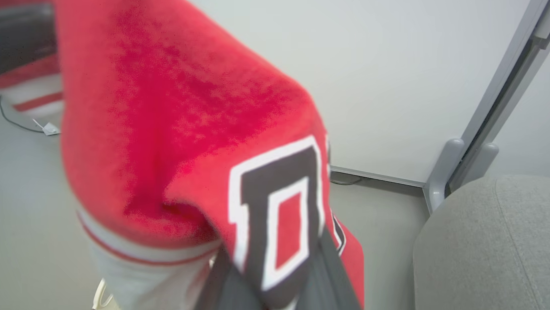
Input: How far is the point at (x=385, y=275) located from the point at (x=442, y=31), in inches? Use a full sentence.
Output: Between the point at (x=385, y=275) and the point at (x=442, y=31), the distance is 21.3 inches.
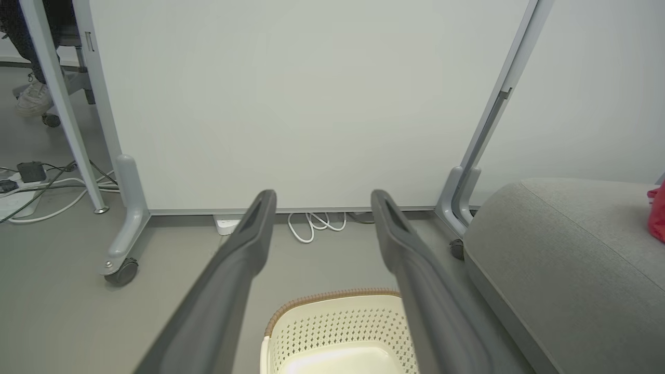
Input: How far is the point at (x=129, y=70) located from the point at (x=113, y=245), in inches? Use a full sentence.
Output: Between the point at (x=129, y=70) and the point at (x=113, y=245), the distance is 15.4 inches.
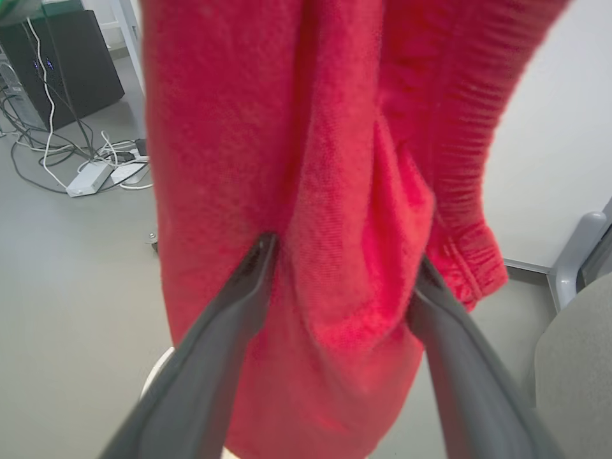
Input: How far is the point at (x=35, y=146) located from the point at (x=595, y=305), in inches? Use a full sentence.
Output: Between the point at (x=35, y=146) and the point at (x=595, y=305), the distance is 76.3 inches.
